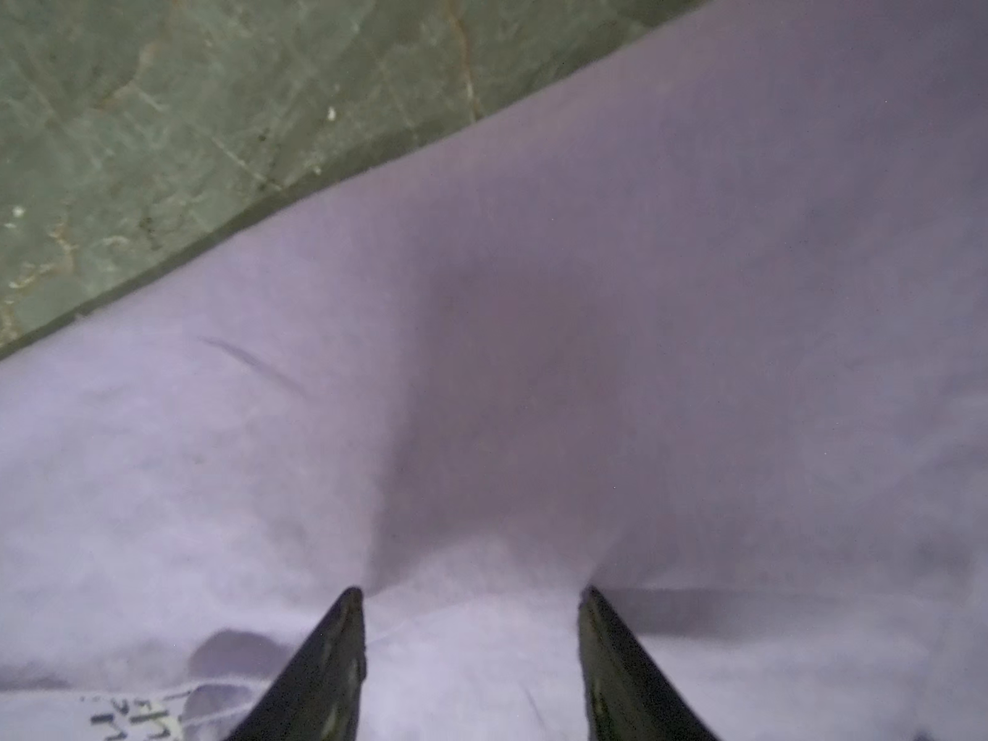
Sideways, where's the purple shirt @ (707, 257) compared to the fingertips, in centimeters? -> 4.4 right
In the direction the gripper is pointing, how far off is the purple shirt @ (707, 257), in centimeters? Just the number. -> 1.4
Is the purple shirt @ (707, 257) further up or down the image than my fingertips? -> up
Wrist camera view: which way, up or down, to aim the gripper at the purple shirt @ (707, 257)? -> up
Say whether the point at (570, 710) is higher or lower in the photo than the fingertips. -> lower
